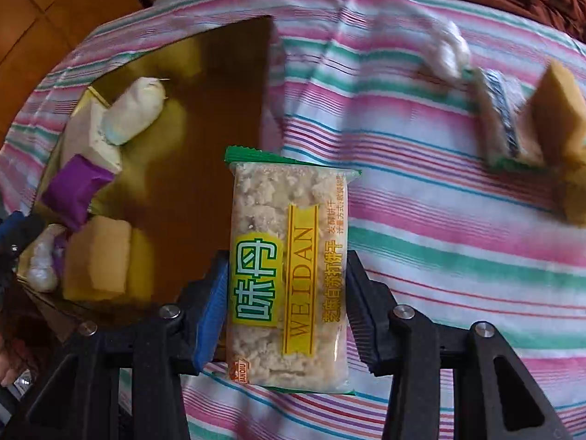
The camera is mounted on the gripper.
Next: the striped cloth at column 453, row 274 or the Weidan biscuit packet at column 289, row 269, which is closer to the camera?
The Weidan biscuit packet.
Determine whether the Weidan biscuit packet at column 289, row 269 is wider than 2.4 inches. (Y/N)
N.
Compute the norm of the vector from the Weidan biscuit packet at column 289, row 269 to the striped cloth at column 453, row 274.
Approximately 0.137 meters.
